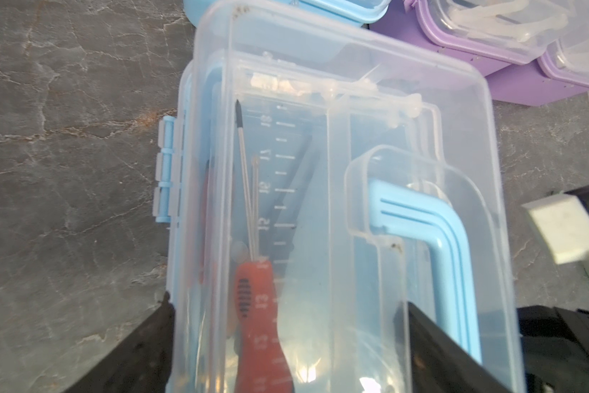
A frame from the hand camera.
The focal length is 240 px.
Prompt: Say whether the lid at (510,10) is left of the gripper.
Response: no

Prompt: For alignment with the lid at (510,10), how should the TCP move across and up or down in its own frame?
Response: right 19.0 cm, up 11.7 cm

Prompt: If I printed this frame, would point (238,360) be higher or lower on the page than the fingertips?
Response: lower

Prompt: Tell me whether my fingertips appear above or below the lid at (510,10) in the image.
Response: below

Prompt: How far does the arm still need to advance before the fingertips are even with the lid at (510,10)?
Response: about 17.2 cm

